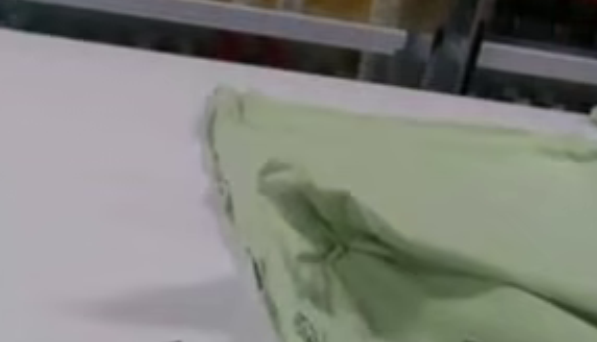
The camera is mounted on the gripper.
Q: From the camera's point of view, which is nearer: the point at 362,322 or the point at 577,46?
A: the point at 362,322
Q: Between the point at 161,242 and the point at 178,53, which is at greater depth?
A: the point at 178,53
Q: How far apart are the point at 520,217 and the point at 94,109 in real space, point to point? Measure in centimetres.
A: approximately 25.6 centimetres
